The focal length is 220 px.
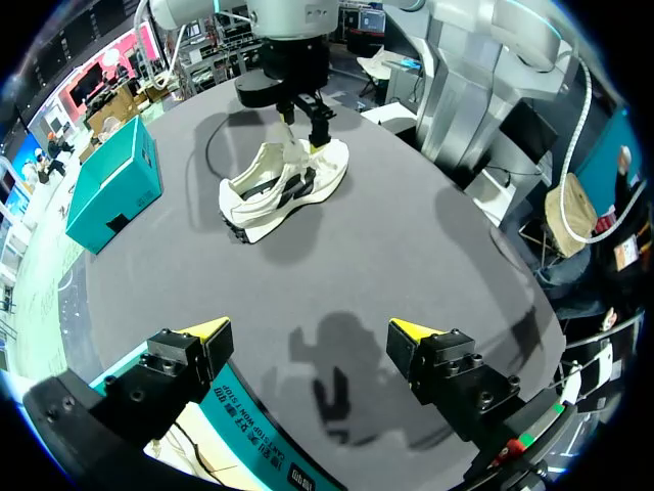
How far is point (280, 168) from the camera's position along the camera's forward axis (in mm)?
390

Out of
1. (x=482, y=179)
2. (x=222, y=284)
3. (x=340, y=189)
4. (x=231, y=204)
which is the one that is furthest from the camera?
(x=482, y=179)

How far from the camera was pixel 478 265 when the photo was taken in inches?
14.05

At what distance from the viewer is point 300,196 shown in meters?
0.384

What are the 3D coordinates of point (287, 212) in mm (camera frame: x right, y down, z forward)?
(-61, -61, 400)

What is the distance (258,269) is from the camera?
1.188ft

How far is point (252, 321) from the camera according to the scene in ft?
1.059

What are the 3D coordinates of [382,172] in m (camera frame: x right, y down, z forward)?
(0.142, -0.165, 0.457)

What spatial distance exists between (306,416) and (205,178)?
54.0 centimetres

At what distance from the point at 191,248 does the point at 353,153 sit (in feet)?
1.372

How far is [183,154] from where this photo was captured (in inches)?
20.13

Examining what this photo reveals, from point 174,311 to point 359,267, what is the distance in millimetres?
351

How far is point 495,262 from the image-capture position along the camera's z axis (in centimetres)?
35.8

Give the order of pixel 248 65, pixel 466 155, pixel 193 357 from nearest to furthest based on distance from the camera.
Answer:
pixel 193 357
pixel 466 155
pixel 248 65

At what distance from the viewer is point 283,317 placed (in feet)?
1.072

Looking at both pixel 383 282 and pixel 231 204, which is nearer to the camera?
pixel 231 204

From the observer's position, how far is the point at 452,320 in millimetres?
315

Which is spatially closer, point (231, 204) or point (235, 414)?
point (235, 414)

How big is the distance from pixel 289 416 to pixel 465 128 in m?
0.946

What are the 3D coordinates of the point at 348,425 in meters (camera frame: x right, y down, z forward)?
(0.045, 0.279, 0.247)

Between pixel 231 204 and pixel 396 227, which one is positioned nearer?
pixel 231 204

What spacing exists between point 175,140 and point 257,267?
0.584 metres

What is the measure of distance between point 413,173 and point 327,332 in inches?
15.58
